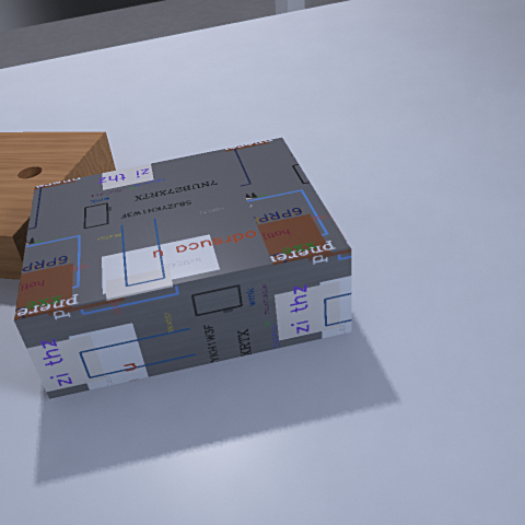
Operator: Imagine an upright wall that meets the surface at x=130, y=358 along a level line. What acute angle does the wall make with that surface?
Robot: 0°
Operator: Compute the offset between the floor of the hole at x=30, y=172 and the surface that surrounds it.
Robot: 0.3 inches
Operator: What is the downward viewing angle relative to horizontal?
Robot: 37°
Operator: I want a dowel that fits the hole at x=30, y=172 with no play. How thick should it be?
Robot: 0.9 inches
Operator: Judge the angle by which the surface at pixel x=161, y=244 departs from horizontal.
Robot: 0°
